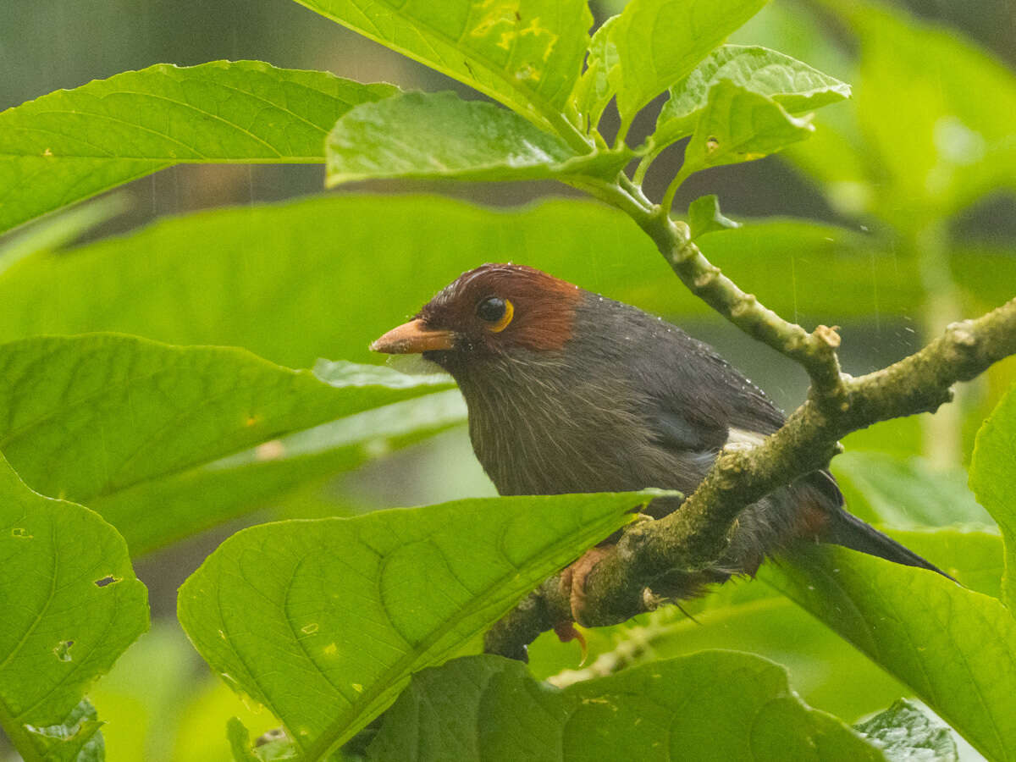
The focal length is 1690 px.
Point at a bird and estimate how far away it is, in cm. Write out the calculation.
Pixel: (615, 415)
Endpoints: (423, 305), (944, 573)
Size in pixels = sqrt((944 - 423)**2 + (573 - 305)**2) = 586 px
Real size ~ 18.5 cm
Distance = focal length * real size / size in pixels = 1690 * 18.5 / 586 = 53.4 cm
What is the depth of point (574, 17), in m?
0.410
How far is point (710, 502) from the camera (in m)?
0.419
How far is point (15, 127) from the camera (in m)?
0.451
